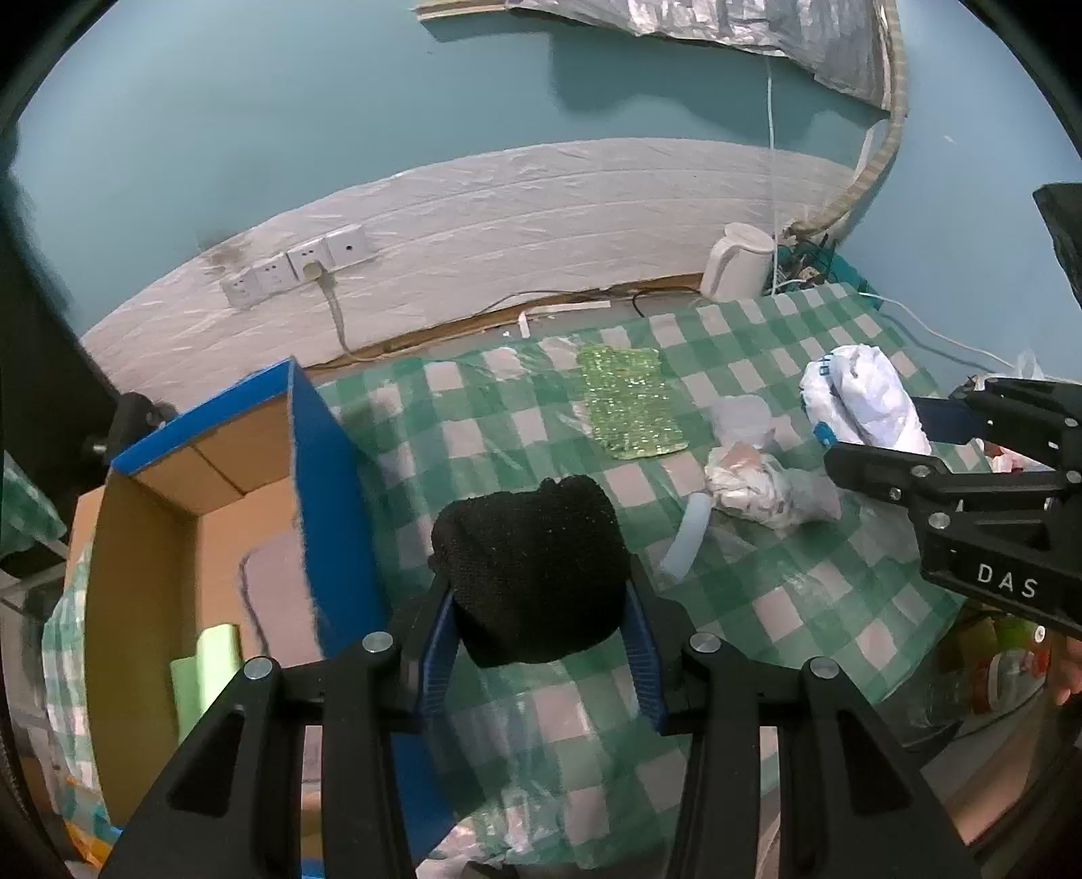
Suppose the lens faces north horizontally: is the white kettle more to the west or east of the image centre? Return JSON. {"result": "east"}
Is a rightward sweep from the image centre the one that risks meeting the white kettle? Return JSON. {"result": "yes"}
